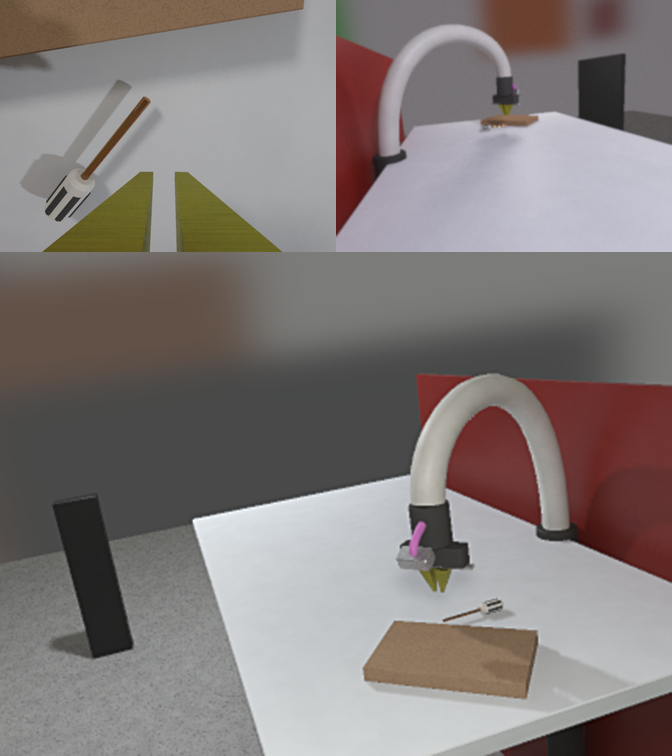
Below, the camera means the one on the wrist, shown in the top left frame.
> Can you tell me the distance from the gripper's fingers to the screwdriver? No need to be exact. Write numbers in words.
eight centimetres
